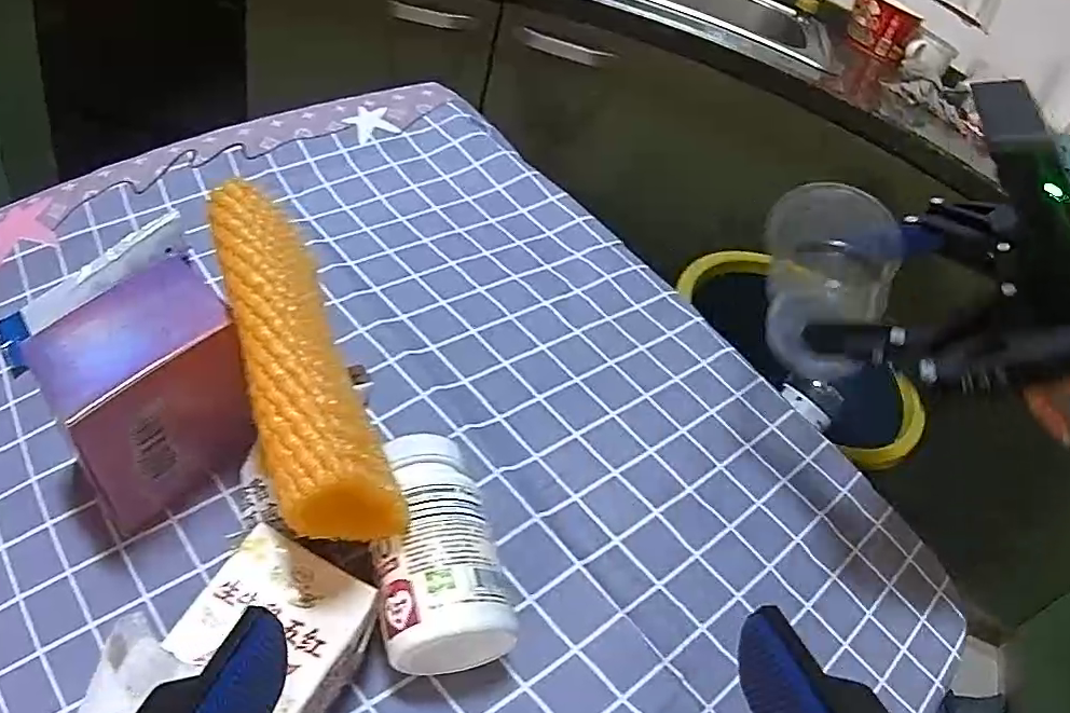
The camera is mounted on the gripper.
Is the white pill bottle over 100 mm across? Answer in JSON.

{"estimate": false}

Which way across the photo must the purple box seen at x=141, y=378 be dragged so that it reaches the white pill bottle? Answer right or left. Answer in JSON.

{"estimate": "right"}

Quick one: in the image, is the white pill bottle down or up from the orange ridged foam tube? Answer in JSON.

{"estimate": "down"}

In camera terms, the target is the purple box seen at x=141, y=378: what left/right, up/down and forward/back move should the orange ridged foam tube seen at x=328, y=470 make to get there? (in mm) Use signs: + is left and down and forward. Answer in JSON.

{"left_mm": 77, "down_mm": -30, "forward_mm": 22}

